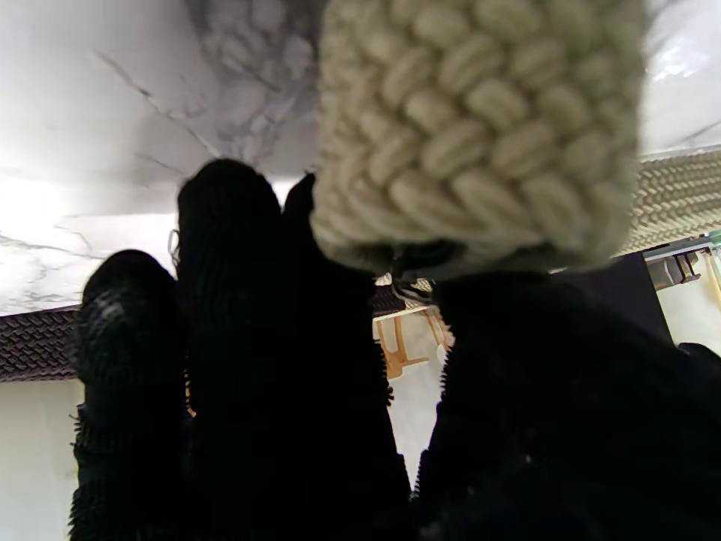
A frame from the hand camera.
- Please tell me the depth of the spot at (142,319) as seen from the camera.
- 3.1 inches
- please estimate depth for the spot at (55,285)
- 6.3 inches
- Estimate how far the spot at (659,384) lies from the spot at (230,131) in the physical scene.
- 3.4 inches
